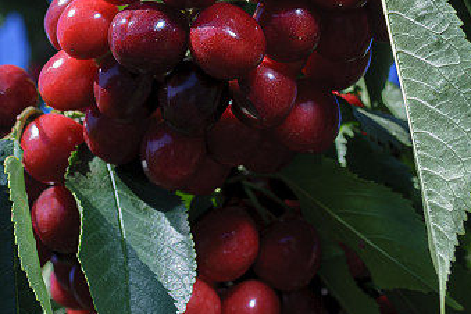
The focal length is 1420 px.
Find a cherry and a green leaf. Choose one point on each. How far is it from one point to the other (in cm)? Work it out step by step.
Cherry: at (227, 40), depth ≈ 43.6 cm
Green leaf: at (434, 93), depth ≈ 40.2 cm
Offset across the image ≈ 5.8 cm
Depth offset = 43.6 − 40.2 = 3.4 cm
Total distance = √(offset across the image² + depth offset²) = √(5.8² + 3.4²) = 6.7 cm
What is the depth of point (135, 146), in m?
0.473
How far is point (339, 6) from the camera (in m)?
0.433
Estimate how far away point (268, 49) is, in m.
0.447
